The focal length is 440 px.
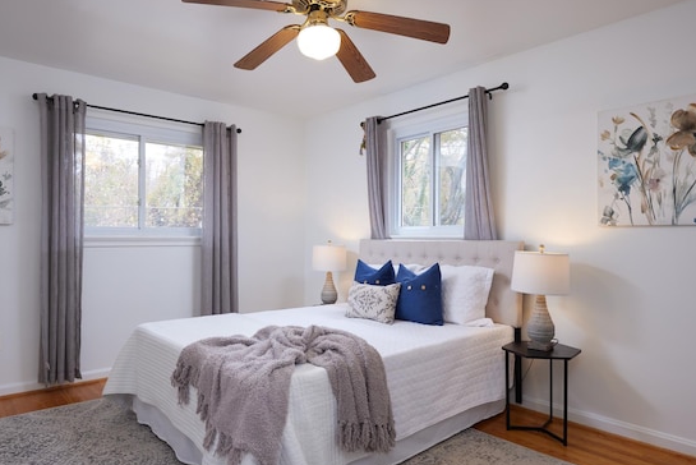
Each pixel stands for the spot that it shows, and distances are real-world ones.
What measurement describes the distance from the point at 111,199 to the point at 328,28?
272 cm

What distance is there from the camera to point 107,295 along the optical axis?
3734 mm

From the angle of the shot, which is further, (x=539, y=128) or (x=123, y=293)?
(x=123, y=293)

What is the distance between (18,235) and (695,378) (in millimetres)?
4604

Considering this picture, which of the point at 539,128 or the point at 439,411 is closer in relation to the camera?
the point at 439,411

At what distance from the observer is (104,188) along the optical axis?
3.83 m

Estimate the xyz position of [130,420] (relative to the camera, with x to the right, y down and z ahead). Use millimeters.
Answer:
(-1397, 1212, 2806)

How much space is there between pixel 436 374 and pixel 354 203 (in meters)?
2.35

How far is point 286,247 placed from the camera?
496cm

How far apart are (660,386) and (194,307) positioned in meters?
3.70

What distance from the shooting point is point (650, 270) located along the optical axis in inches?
103

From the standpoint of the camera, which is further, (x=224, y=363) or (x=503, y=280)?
(x=503, y=280)

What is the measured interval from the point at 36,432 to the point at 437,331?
2528mm

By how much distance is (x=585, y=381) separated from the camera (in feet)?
9.43

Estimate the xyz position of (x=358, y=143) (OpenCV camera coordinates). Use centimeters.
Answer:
(10, -89, 446)

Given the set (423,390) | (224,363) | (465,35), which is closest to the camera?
(224,363)

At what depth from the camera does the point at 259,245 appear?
471cm

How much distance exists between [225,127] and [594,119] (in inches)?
124

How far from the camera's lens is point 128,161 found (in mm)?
3968

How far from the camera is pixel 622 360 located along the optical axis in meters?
2.72

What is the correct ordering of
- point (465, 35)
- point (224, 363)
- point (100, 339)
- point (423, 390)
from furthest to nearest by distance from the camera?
1. point (100, 339)
2. point (465, 35)
3. point (423, 390)
4. point (224, 363)

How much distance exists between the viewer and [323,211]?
192 inches

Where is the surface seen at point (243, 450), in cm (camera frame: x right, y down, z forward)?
(-41, 84, 169)
